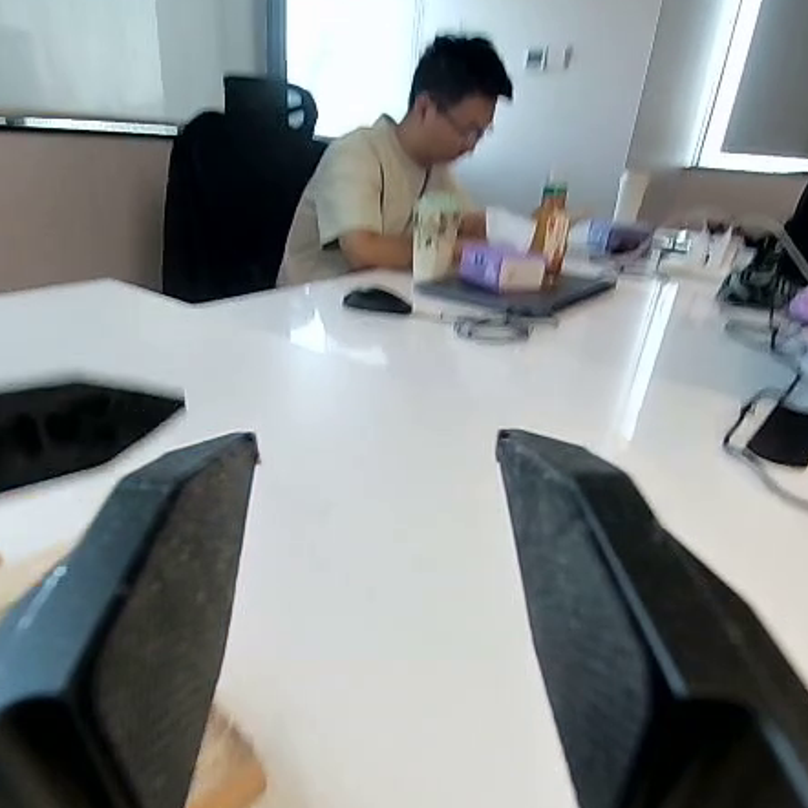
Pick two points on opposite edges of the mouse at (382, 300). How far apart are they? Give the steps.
Real size ≈ 9.7 cm
Edge pixels: (346, 295), (409, 304)
Size in pixels = √((409 − 346)² + (304 − 295)²) = 64 px
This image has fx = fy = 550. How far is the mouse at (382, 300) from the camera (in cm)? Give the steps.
Depth = focal length × real size ÷ size in pixels = 550 × 9.7 ÷ 64 = 83.4 cm
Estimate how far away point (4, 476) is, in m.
0.14
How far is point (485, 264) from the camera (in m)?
0.94
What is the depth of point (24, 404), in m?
0.14
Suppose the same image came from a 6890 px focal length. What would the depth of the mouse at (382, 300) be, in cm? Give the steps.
Depth = focal length × real size ÷ size in pixels = 6890 × 9.7 ÷ 64 = 1044.3 cm
